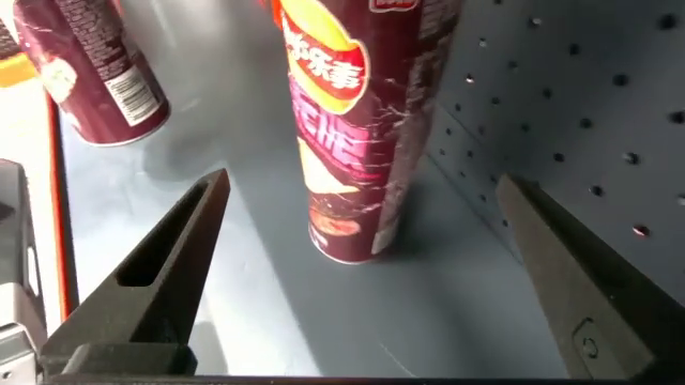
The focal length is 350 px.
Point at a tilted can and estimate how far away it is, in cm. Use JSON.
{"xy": [92, 64], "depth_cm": 21.5}
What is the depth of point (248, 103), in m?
0.35
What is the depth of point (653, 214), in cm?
15.8
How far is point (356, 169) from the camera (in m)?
0.16
